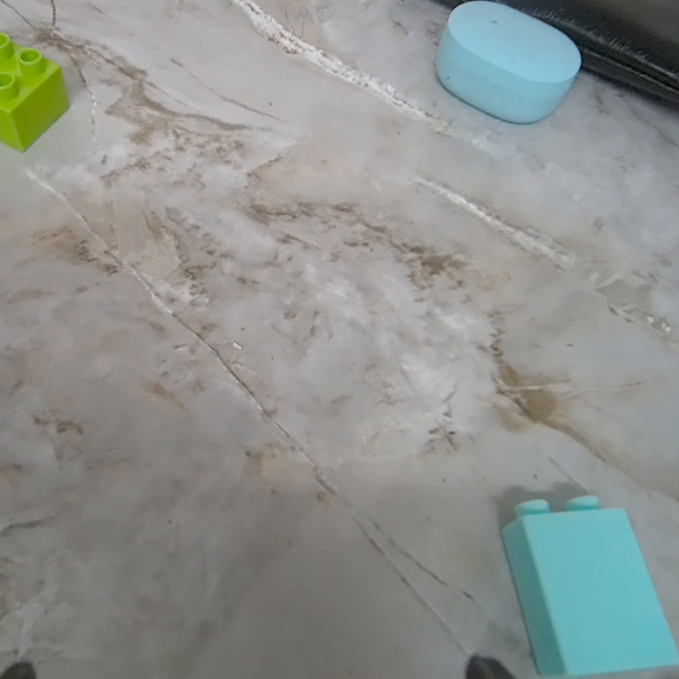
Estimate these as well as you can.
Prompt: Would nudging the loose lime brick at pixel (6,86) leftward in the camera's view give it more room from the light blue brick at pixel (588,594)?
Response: Yes.

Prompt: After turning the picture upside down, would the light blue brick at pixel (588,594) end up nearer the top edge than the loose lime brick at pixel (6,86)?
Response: Yes.

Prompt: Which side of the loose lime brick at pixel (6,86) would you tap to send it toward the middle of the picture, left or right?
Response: Left.

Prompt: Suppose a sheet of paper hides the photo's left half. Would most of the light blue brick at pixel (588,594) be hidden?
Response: No.

